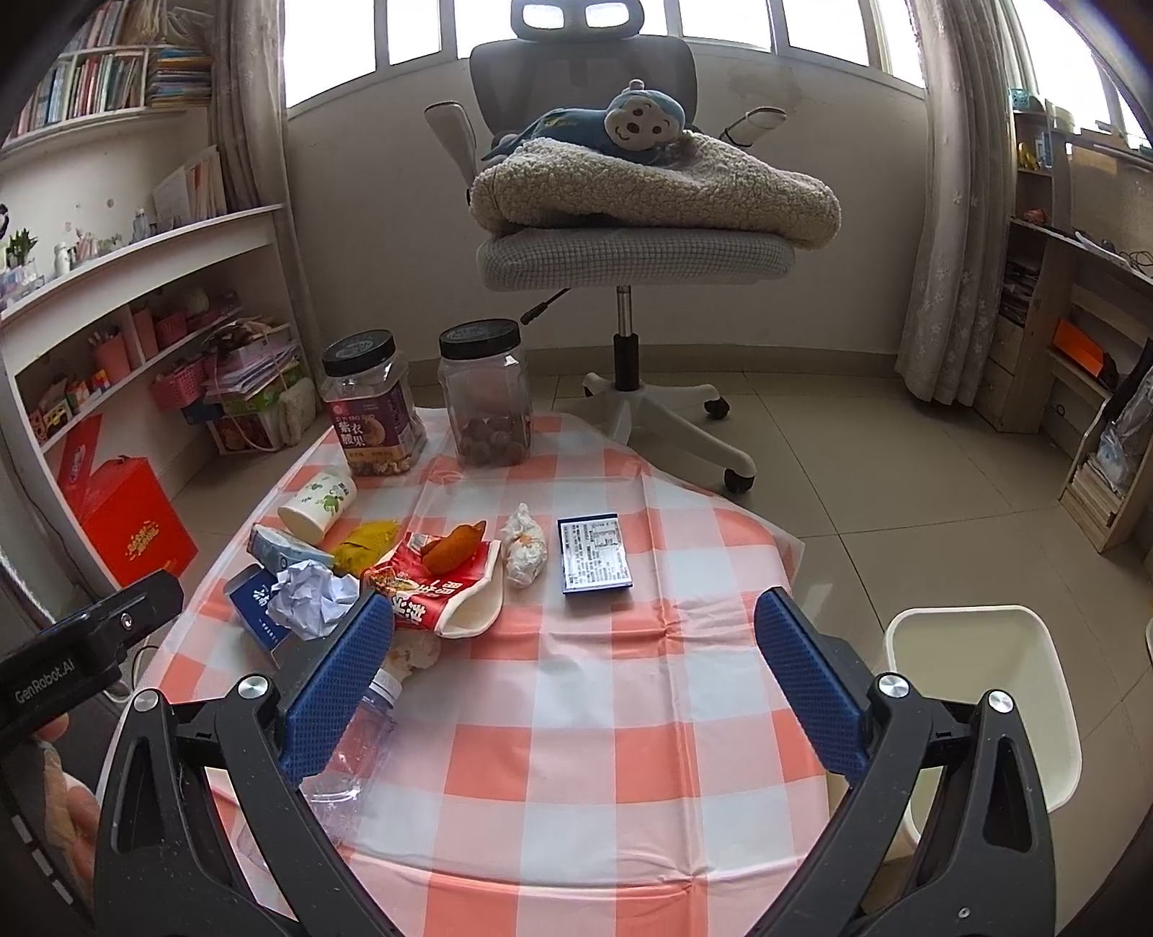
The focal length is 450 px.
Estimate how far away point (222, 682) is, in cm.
27.7
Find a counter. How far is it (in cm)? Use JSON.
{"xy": [649, 721], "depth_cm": 26.6}
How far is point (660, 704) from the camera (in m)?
0.28
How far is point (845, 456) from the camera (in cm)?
93.5
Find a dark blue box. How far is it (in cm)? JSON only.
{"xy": [595, 556], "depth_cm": 37.7}
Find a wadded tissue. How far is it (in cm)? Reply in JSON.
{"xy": [524, 548], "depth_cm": 37.7}
